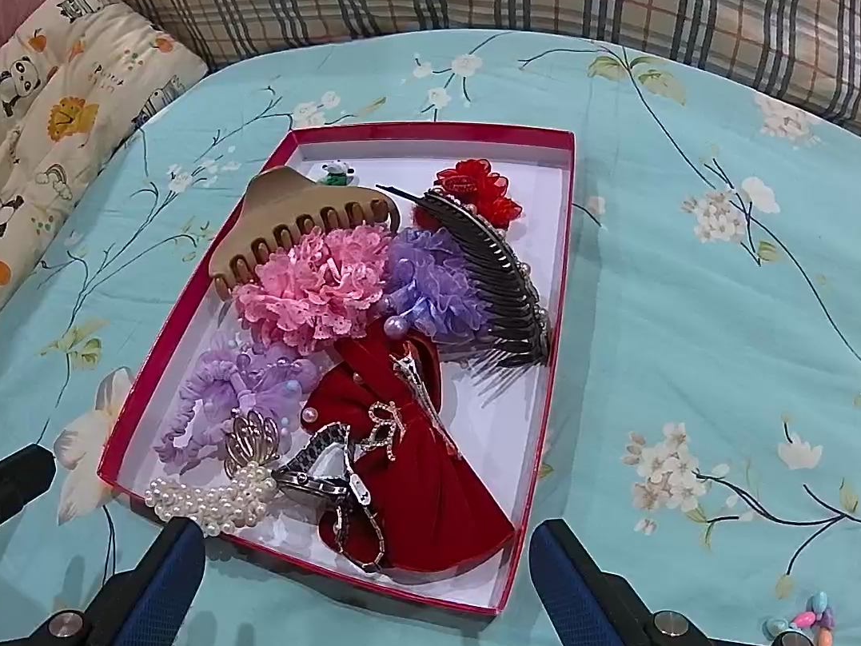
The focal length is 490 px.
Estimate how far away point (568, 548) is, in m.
0.10
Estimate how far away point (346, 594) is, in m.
0.20
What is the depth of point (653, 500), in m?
0.18
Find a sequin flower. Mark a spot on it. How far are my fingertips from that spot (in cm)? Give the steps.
Where the fingertips would meet: at (367, 525), depth ≈ 12.9 cm
Sequin flower: at (315, 291), depth ≈ 24.2 cm
Forward = object depth - fingertip depth = 24.2 - 12.9 = 11.3 cm
Right of the fingertips ≈ -2.5 cm
Down from the fingertips ≈ -8.6 cm
Straight-line distance = √(forward² + right² + down²) = √(11.3² + (-2.5)² + (-8.6)²) = 14.4 cm
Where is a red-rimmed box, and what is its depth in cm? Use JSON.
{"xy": [497, 424], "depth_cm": 22.0}
